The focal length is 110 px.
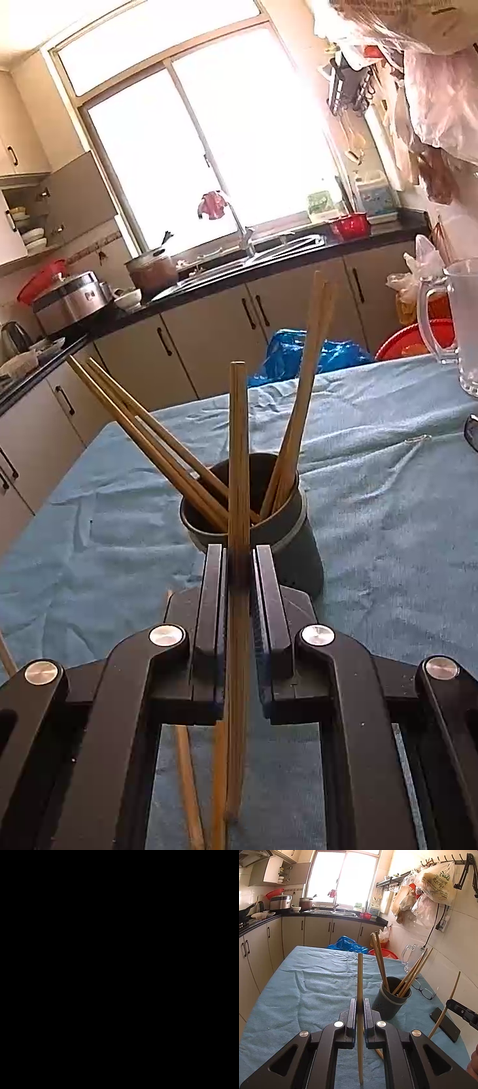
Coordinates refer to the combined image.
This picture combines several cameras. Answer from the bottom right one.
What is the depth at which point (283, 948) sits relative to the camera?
54.42 inches

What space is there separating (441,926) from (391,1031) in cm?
76.8

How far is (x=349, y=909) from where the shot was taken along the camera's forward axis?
68.06 inches

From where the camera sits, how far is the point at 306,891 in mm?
1472

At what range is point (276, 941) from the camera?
1.15 meters

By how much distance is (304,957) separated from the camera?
1.536 ft

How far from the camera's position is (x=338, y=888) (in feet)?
5.08

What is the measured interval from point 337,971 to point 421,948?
444 mm

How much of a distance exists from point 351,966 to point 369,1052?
0.35m

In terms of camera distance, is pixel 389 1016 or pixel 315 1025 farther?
pixel 389 1016

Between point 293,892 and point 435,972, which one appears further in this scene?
point 293,892

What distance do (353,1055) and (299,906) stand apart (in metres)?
1.90

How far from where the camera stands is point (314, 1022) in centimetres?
23.9

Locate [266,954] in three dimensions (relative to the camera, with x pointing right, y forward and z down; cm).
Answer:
(-104.5, 96.9, -18.1)

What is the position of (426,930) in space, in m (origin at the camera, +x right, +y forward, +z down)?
(0.503, 0.705, -0.297)

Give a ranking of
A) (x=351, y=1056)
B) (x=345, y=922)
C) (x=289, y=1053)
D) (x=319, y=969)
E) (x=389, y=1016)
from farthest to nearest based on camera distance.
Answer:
1. (x=345, y=922)
2. (x=319, y=969)
3. (x=389, y=1016)
4. (x=351, y=1056)
5. (x=289, y=1053)

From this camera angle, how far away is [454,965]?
46.0 centimetres
